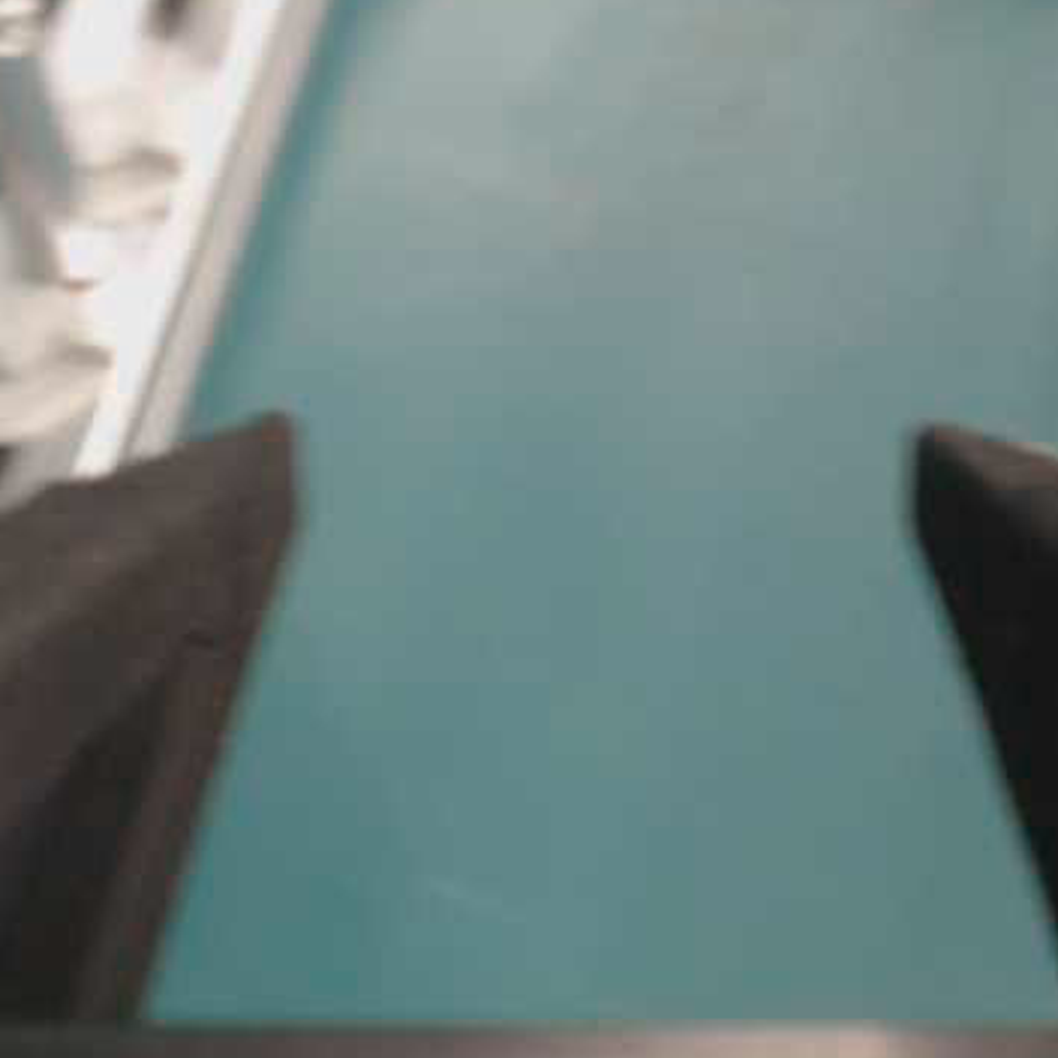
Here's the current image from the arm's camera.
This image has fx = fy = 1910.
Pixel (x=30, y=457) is 0.029 meters above the table.
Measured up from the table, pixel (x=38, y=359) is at 0.034 meters.
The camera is 0.259 meters above the table.
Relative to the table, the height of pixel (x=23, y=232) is 0.046 meters.
